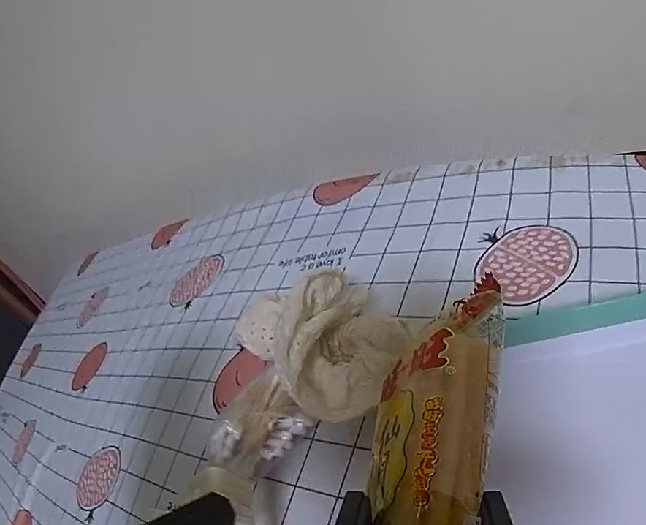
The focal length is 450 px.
[request] From the camera's point of view, which is nearer: the surface at (596, 122) or the surface at (101, 91)? Answer in a sentence.
[reply] The surface at (596, 122) is in front.
[request] Quick one: depth of the surface at (333, 501)? (in meters) Round it. Tell me briefly.
[reply] Close to 0.21 m.
[request] Tell me the distance from the viewpoint to the yellow snack packet seen at (432, 442). (in meters) Round it. Tell me briefly.
[reply] 0.11 m, roughly.
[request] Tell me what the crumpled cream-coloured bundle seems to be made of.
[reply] It seems to be made of soft, thin fabric.
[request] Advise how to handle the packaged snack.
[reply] Grip it gently to avoid crushing it.
[request] Could you work out the distance between the surface at (596, 122) and the yellow snack packet seen at (432, 442)? (in meters) Round it. Tell me briefly.
[reply] Somewhere around 0.36 m.
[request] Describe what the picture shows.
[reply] A yellow snack packet with red lettering, a bundle of cream-coloured cloth and a clear plastic bag sit on a white grid-patterned covering printed with red fruit, next to a white surface with a green edge and a plain wall behind.
